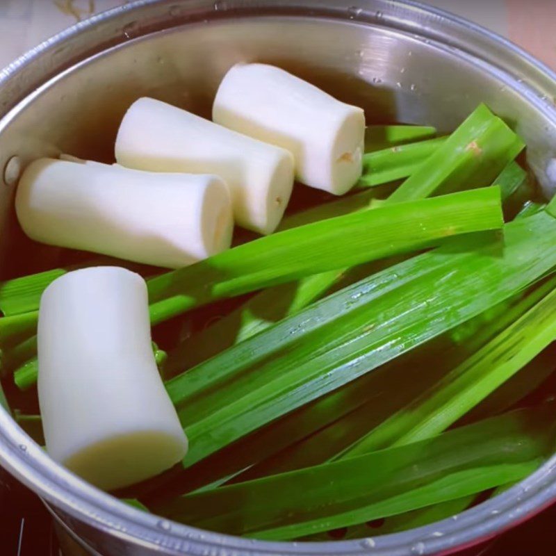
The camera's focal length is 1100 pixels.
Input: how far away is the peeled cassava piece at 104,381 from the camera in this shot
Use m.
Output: 0.475 m.
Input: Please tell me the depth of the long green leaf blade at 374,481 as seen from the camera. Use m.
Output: The camera is 0.491 m from the long green leaf blade at 374,481.
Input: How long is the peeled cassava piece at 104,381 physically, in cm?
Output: It's about 9.6 cm long.
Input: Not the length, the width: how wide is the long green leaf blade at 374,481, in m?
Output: Close to 0.028 m.
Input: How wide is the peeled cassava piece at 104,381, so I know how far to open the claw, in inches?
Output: Around 2.1 in, I'd say.
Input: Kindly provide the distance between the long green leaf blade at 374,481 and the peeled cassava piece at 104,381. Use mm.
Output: Approximately 128 mm.
